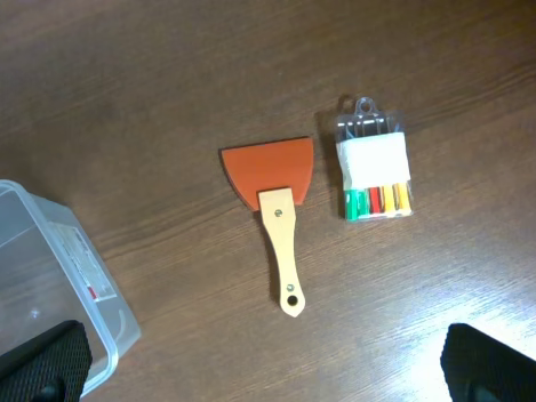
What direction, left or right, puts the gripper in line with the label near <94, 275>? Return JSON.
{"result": "left"}
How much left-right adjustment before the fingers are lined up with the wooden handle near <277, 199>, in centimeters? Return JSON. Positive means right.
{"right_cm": 1.4}
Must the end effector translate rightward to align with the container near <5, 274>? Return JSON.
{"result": false}
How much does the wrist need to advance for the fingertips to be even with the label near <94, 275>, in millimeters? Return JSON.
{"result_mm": 226}
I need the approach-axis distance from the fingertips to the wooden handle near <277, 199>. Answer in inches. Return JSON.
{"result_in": 11.0}
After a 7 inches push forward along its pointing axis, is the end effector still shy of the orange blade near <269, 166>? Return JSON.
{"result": true}
